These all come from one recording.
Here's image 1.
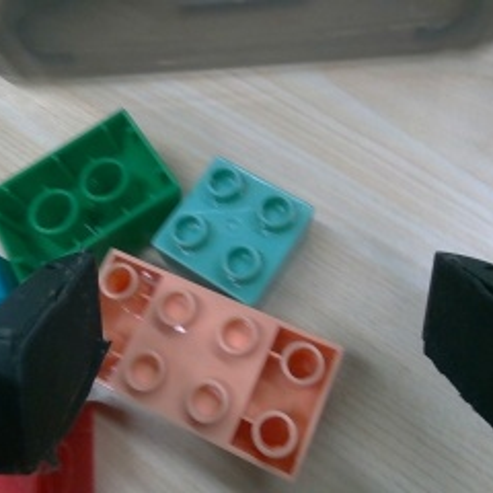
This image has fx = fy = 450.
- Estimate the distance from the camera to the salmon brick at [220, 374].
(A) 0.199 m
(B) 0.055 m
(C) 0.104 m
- C
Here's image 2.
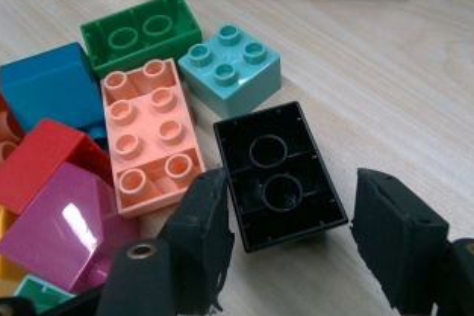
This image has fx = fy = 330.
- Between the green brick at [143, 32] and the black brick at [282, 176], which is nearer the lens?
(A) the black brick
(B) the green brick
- A
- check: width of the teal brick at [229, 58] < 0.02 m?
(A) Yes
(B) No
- B
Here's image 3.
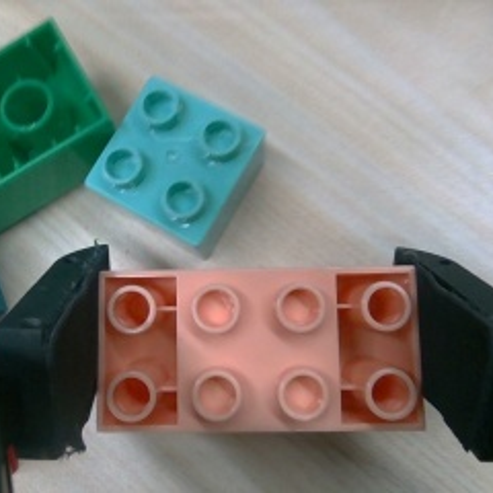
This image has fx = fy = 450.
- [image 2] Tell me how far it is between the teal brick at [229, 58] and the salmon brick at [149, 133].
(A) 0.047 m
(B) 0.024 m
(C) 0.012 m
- A
